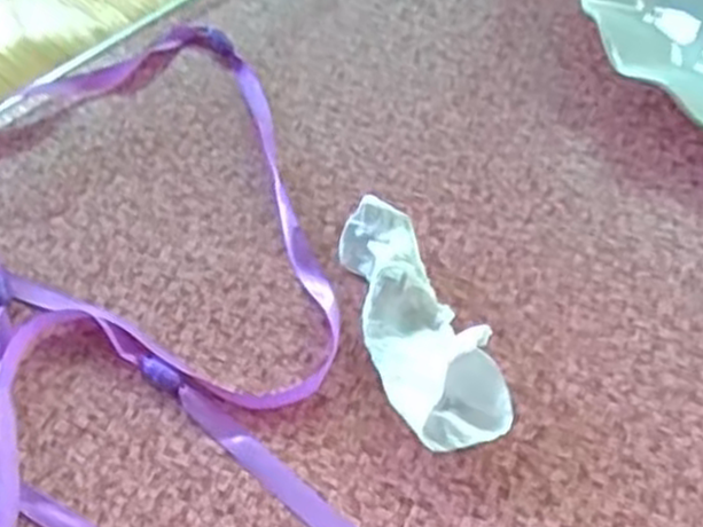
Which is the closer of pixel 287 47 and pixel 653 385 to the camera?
pixel 653 385

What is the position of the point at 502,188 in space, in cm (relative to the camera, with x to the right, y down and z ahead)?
(6.7, -3.3, 39.0)

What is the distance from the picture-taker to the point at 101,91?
0.418m

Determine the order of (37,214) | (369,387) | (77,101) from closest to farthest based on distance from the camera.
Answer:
(369,387)
(37,214)
(77,101)

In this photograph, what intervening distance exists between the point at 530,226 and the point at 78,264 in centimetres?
19.2

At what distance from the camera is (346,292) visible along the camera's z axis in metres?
0.356

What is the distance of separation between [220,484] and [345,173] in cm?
15.1

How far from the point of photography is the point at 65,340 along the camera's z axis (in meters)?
0.342

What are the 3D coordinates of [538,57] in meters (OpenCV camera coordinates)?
(0.092, -0.101, 0.436)

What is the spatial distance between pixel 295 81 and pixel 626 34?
15.9cm

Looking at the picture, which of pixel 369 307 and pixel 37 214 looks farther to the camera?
pixel 37 214

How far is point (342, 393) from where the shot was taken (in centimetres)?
33.3

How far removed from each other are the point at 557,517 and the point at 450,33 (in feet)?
0.815

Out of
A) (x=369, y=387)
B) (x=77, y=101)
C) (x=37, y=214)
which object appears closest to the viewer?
(x=369, y=387)

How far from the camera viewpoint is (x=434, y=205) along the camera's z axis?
383mm

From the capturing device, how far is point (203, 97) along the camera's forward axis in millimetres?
417

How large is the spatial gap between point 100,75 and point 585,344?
0.259 m

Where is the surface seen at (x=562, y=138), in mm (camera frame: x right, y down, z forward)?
(96, -57, 405)

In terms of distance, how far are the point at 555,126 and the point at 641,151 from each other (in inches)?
1.56

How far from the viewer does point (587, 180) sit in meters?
0.393

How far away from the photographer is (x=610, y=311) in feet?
1.158

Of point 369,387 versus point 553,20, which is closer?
point 369,387

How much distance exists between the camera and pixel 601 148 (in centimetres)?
40.3
